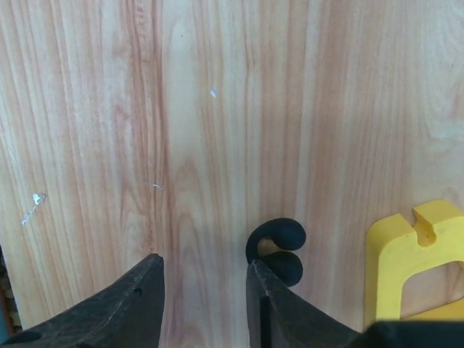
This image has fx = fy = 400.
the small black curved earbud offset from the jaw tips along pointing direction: 1.2 cm
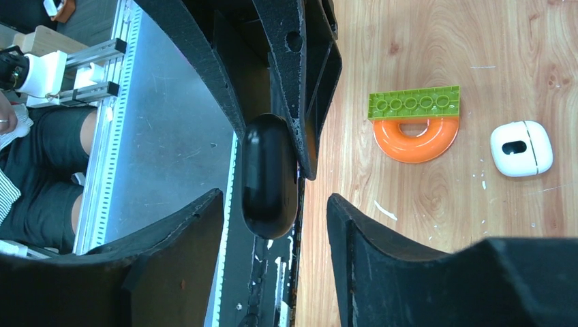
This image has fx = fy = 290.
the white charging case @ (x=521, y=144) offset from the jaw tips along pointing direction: 11.0 cm
